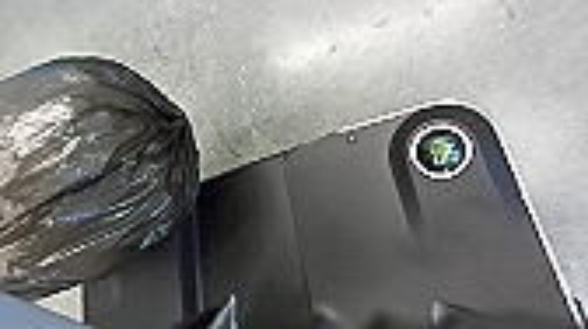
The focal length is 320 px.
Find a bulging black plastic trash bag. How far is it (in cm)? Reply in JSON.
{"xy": [99, 155], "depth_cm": 31.0}
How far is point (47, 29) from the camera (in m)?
1.058
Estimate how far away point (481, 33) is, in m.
0.545
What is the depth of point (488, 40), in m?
0.540
